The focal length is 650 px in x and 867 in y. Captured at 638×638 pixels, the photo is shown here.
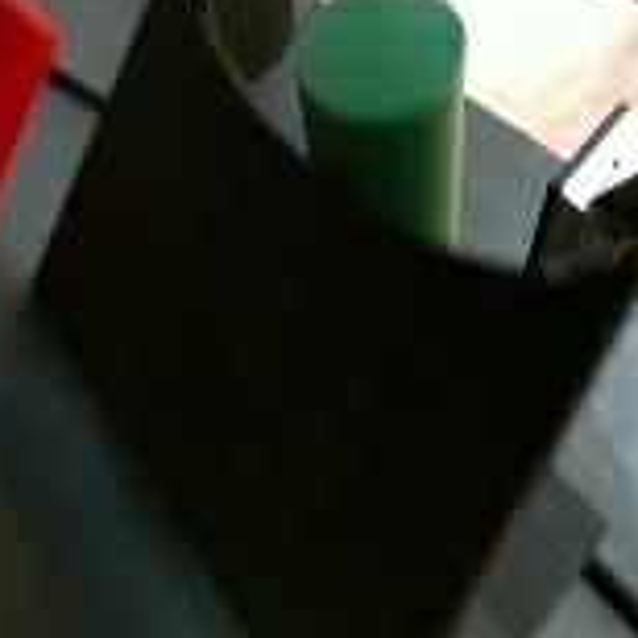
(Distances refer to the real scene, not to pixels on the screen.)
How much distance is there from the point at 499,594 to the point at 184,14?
13.3 cm

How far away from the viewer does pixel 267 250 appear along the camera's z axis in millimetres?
123

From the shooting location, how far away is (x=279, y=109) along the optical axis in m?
0.495

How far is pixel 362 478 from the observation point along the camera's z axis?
0.350 feet

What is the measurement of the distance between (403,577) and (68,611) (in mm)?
49

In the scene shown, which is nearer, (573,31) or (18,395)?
(18,395)

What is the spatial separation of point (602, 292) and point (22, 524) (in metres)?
0.089

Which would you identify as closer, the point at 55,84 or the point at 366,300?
the point at 366,300

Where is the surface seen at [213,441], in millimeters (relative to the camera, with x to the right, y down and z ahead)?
(-20, 18, 125)

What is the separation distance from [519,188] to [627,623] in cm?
23.0

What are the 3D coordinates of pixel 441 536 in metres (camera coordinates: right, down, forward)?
(0.019, 0.025, 0.098)

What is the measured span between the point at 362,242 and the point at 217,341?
34 millimetres

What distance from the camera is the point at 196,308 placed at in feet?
0.433

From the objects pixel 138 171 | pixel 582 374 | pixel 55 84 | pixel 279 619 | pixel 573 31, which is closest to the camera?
pixel 582 374

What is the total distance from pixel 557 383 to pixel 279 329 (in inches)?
1.97

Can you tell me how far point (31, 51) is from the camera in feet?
0.312

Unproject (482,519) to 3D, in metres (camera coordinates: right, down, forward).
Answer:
(0.024, 0.022, 0.095)

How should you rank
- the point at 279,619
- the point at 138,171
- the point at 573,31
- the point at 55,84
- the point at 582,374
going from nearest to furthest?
the point at 582,374
the point at 279,619
the point at 138,171
the point at 55,84
the point at 573,31

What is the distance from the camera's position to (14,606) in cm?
8.6

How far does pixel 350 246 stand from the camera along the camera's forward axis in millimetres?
113

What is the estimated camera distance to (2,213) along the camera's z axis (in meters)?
0.184

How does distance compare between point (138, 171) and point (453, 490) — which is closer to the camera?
point (453, 490)

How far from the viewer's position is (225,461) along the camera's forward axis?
0.123 metres
